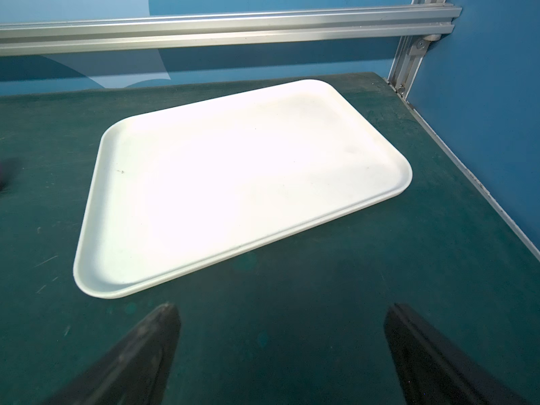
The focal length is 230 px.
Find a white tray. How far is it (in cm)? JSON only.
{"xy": [222, 174], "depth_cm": 25.8}
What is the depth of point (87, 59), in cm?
36.2
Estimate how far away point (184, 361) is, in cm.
15.0
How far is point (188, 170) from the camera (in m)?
0.262
